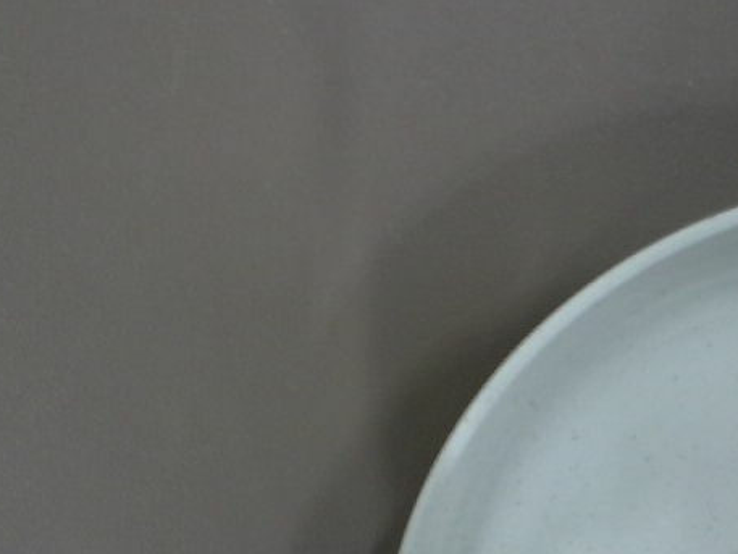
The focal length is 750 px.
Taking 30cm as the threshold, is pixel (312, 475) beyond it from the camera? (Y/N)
N.
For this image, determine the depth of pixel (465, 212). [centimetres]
15.6
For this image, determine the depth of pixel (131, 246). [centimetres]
14.5
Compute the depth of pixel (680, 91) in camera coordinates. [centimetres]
16.0
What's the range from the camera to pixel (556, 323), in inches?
5.7
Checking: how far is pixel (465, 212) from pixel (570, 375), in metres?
0.039
